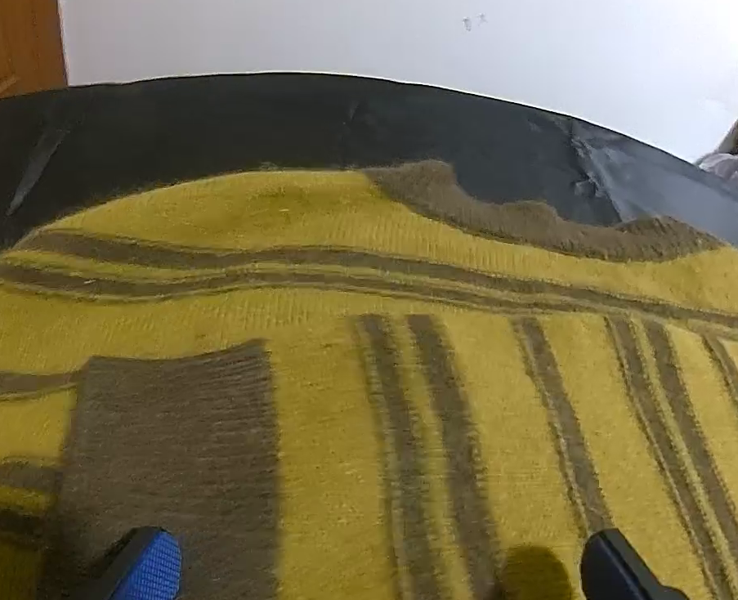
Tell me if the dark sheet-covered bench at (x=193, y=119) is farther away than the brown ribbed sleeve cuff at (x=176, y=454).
Yes.
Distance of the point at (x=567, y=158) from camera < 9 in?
No.
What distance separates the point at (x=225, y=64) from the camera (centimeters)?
About 135.2 cm.
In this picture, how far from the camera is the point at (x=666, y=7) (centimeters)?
About 111.2 cm.
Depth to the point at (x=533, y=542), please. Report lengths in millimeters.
About 109 mm.
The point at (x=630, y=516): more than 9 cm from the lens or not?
Yes.
